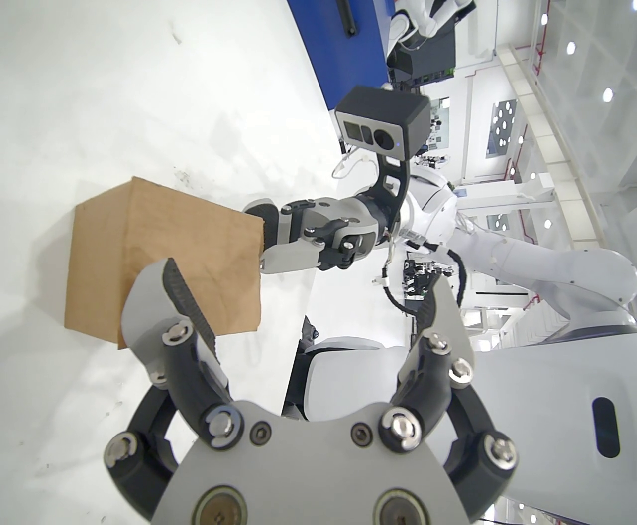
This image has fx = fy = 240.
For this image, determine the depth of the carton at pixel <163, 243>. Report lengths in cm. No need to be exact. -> Somewhere near 12cm.
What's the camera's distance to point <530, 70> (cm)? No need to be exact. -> That's 521cm.
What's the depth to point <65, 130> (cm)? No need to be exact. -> Somewhere near 14cm.
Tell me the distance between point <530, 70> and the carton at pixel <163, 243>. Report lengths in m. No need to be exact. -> Roughly 8.95m in a straight line.
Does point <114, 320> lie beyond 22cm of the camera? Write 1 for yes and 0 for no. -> 0
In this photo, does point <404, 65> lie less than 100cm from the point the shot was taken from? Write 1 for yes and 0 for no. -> 0
